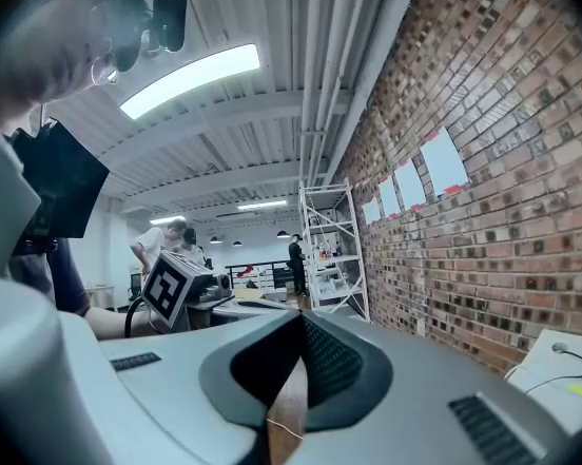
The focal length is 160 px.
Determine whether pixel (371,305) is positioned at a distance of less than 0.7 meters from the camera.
no

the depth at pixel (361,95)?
1.11 meters

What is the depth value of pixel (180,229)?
1.60 meters

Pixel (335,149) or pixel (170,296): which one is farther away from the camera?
pixel (335,149)

